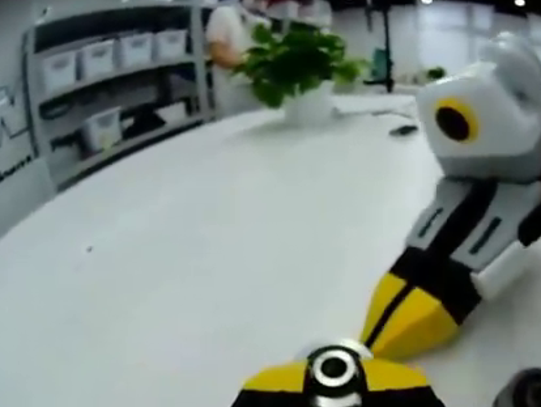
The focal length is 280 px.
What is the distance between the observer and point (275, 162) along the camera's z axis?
1.562 feet

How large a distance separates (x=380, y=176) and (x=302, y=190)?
0.110 meters

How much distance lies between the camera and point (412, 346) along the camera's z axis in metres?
0.110

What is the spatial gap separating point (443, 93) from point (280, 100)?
0.646 meters

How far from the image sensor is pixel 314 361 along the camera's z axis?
4.48 inches

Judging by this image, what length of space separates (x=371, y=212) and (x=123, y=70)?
82.06 inches

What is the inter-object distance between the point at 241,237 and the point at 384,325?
171mm

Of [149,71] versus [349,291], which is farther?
[149,71]

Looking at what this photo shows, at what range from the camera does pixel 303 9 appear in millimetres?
3427

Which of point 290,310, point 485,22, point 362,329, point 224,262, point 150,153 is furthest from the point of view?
point 485,22

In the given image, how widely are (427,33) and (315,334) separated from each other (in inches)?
217.47

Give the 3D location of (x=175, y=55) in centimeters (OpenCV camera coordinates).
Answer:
(-83.6, -121.6, 198.4)

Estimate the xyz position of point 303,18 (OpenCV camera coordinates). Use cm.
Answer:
(32.6, -272.4, 343.2)

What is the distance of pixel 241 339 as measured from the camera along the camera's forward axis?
159 mm

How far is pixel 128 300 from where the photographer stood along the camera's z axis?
21.2cm

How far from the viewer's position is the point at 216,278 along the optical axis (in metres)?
0.220

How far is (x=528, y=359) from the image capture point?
0.087 meters

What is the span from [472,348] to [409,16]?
568.2 centimetres

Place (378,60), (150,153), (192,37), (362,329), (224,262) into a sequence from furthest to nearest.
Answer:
(192,37), (378,60), (150,153), (224,262), (362,329)

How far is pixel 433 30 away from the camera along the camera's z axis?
3.678 metres

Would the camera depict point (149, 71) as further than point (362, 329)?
Yes

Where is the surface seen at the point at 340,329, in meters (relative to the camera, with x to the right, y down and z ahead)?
(0.040, 0.075, 0.151)
